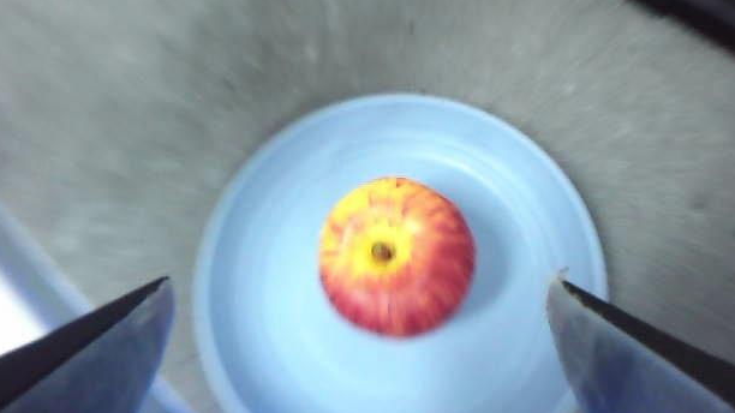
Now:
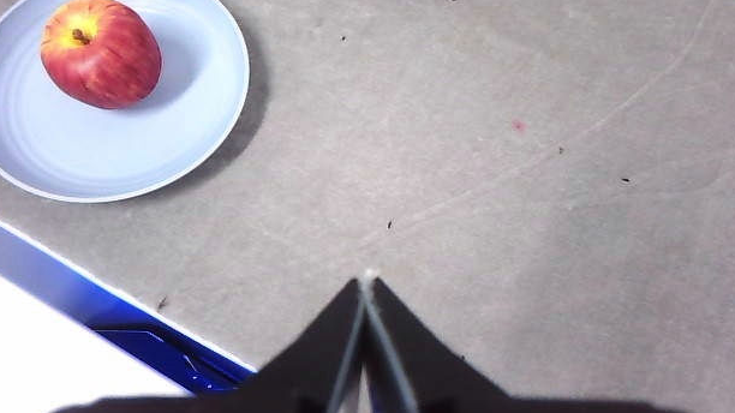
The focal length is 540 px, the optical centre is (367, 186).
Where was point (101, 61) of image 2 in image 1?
[413, 305]
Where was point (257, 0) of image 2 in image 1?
[599, 152]
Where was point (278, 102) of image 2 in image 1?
hidden
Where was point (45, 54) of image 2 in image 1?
[328, 275]
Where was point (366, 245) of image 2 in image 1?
out of view
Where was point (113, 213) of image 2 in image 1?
out of view
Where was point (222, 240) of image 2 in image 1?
out of view
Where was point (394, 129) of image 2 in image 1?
out of view
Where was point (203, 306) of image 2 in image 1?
out of view
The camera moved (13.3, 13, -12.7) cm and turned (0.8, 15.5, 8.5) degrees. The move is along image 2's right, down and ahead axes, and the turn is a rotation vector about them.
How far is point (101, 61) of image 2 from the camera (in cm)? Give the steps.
In image 1: (413, 305)
Lens distortion: small
With the camera's turn undone = (413, 305) rotated by (-0.8, -15.5, -8.5) degrees = (284, 317)
Parallax in y = 317 − 61 = 256 px
Pixels from centre = 317 − 186 = 131 px
Depth = (focal length × move down − pixels from centre × move ahead) ÷ parallax = (540 × 13 − 131 × (-12.7)) ÷ 256 = (7020 − (-1663.7)) ÷ 256 = 8683.7 ÷ 256 = 33.9 cm
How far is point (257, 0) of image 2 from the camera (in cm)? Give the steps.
In image 1: (599, 152)
Lens distortion: small
With the camera's turn undone = (599, 152) rotated by (-0.8, -15.5, -8.5) degrees = (435, 141)
Parallax in x = 435 − 257 = 178 px
Pixels from centre = 435 − 367 = 68 px
Depth = (focal length × move right − pixels from centre × move ahead) ÷ parallax = (540 × 13.3 − 68 × (-12.7)) ÷ 178 = (7182 − (-863.6)) ÷ 178 = 8045.6 ÷ 178 = 45.2 cm
